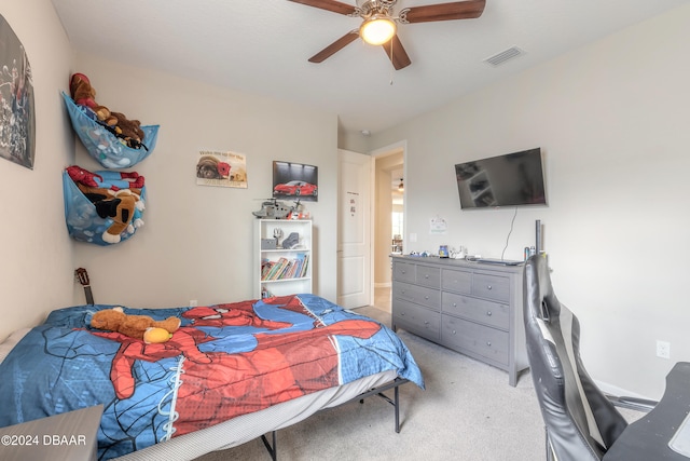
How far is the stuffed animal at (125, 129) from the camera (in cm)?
260.5
